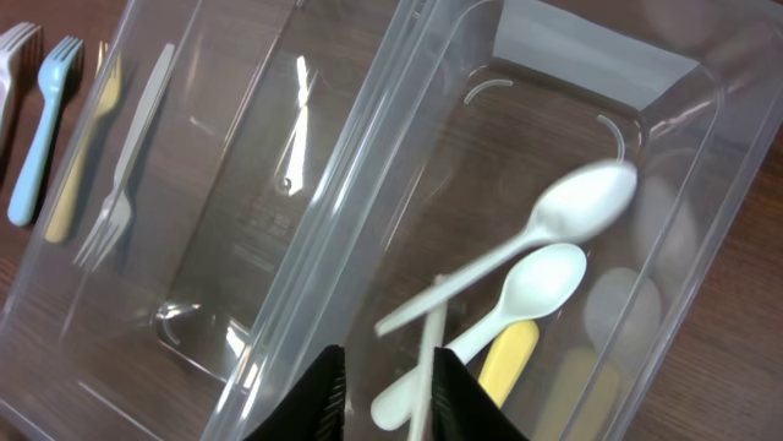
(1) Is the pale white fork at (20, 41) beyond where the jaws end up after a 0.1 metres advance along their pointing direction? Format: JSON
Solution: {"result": true}
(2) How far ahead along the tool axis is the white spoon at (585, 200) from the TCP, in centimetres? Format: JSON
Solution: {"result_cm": 14.4}
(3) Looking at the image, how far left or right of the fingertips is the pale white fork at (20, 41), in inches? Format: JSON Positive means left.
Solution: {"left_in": 11.8}
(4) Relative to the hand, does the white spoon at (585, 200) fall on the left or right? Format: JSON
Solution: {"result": "right"}
